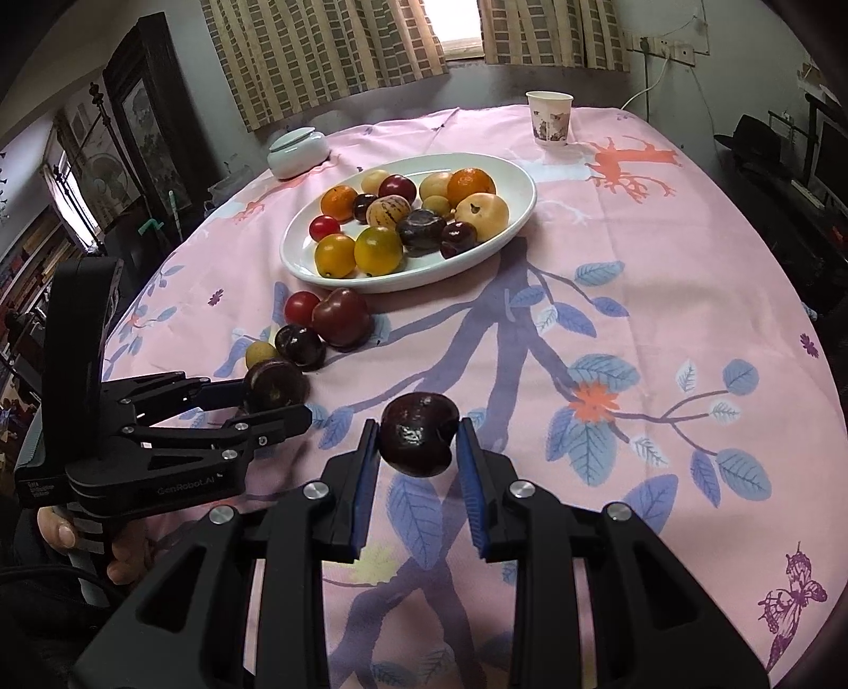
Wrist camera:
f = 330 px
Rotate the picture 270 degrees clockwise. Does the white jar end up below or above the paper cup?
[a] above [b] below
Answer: [b]
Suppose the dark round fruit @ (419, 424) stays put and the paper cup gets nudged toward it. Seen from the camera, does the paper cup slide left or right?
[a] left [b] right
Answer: [a]
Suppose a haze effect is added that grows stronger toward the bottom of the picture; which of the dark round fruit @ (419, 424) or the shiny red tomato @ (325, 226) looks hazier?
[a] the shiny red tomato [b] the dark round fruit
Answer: [b]
